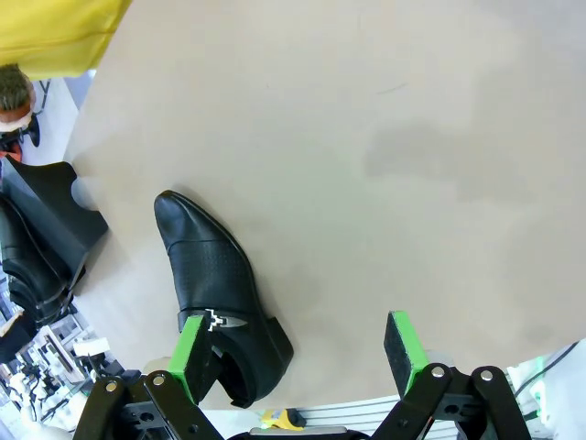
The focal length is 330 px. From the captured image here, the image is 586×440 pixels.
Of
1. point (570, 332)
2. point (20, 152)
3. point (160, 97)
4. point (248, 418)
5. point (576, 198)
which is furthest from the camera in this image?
point (20, 152)

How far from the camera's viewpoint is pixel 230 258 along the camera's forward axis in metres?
0.366

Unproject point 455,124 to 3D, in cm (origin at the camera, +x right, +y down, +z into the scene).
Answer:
(12.5, -7.9, 22.7)

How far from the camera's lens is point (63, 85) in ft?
6.400

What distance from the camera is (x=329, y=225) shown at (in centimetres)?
31.8

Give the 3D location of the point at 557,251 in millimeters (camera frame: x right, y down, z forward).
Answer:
(225, 22, 220)

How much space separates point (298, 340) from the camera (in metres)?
0.406

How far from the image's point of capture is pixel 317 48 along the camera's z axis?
25.1 cm

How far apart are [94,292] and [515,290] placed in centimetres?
80.9

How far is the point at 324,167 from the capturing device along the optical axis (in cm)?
29.5

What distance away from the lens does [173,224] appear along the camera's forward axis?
1.221 feet

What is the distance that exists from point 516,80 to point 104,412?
11.60 inches

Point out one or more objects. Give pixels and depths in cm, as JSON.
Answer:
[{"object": "black strap shoe", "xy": [215, 276], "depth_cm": 35.7}, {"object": "black stand", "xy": [50, 196], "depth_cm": 45.6}]

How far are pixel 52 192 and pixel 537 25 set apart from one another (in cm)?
66.7

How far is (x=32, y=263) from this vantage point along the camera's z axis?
0.502 metres

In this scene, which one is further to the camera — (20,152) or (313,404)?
(20,152)

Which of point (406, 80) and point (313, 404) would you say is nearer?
point (406, 80)

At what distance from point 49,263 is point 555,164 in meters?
0.770
